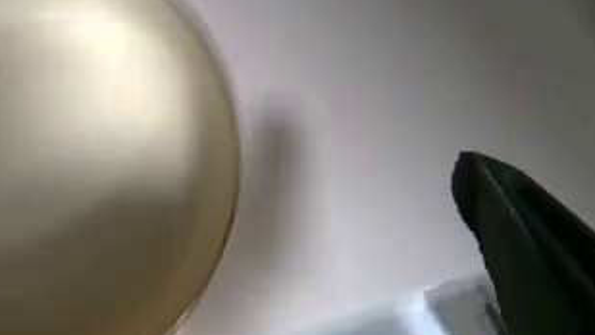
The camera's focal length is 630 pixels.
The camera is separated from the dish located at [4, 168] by 16.6cm.
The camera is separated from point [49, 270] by 16.7cm.
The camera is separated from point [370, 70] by 21.1cm.
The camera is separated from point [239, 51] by 20.3cm.
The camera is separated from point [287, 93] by 20.5cm.
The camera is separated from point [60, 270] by 16.8cm.
